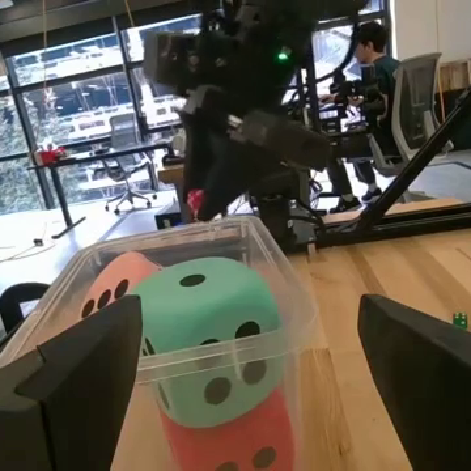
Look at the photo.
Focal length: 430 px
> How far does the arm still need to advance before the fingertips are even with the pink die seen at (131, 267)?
Something like 0.203m.
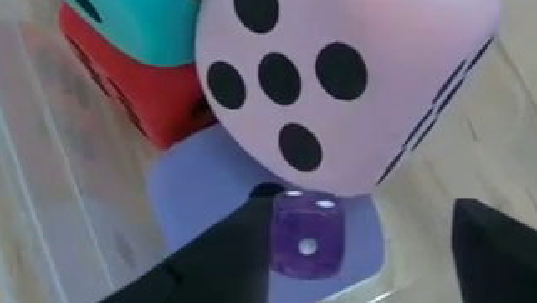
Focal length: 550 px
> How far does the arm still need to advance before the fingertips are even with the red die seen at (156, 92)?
Something like 0.116m.
